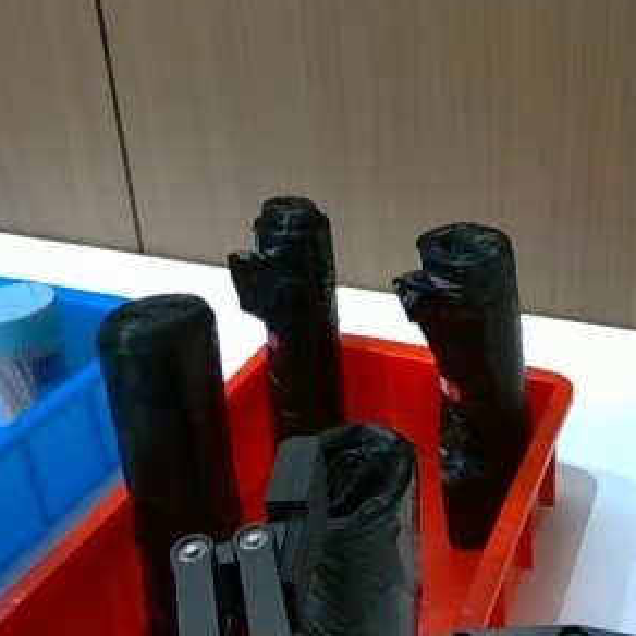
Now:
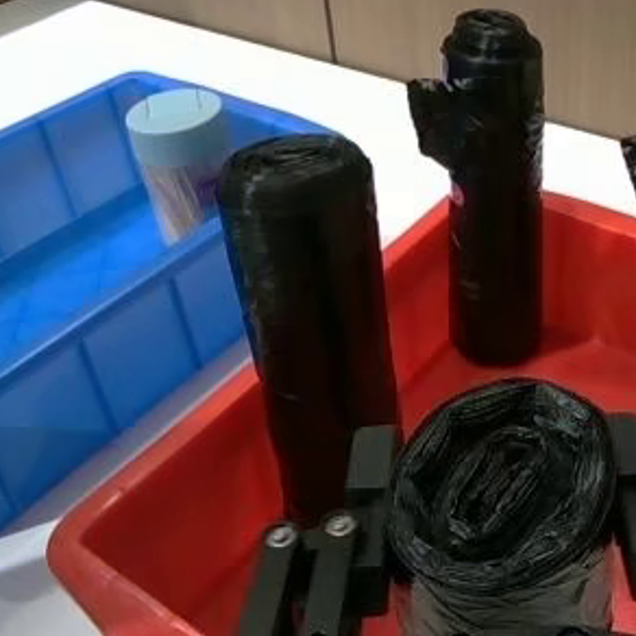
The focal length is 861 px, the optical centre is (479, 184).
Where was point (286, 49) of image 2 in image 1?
[93, 244]
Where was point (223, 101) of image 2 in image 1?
[54, 290]
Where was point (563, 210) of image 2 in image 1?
[357, 345]
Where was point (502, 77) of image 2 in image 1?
[301, 245]
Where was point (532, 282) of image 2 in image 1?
[338, 406]
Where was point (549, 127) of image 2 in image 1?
[341, 290]
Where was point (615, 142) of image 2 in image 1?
[397, 297]
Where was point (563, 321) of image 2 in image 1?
hidden
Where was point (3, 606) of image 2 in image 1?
out of view
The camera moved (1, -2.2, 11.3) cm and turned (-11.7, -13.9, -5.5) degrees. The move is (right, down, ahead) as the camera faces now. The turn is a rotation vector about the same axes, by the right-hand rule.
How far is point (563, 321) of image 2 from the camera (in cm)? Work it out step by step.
Match in image 1: hidden, so can't triangulate
Depth by eye ≈ 41.4 cm
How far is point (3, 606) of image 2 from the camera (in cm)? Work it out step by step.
Match in image 1: out of view, so can't triangulate
Depth by eye ≈ 30.8 cm
